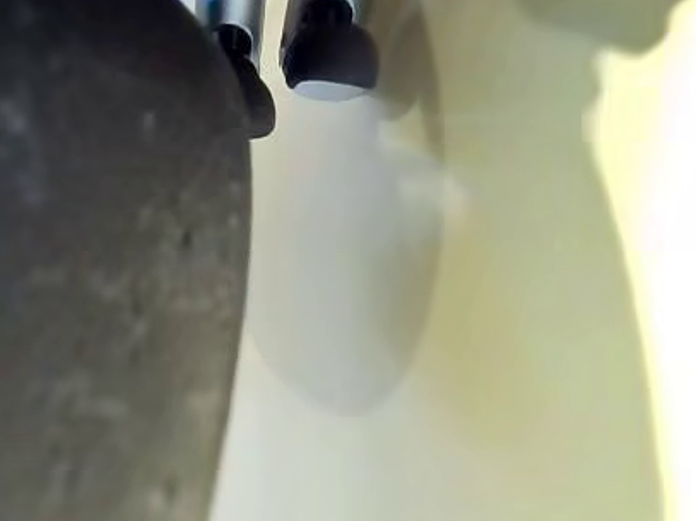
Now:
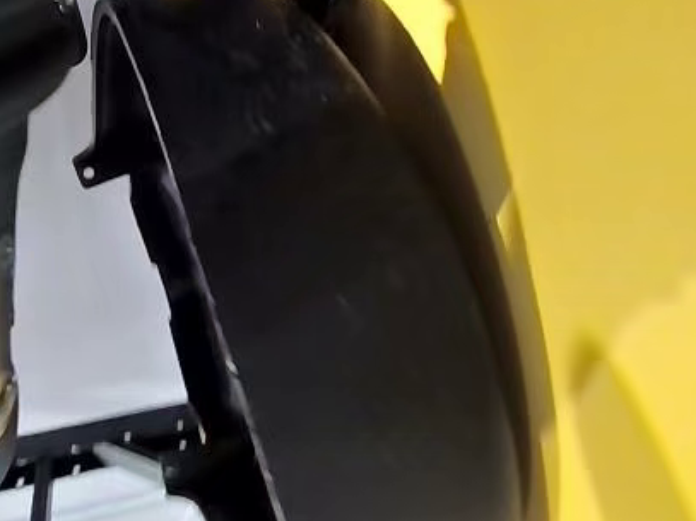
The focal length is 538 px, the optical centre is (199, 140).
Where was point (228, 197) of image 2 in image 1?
moved
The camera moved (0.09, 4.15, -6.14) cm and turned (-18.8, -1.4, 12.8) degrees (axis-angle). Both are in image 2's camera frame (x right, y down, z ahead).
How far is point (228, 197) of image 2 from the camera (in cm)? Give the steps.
Match in image 1: it moved, so can't triangulate
Estimated depth ~ 8.8 cm
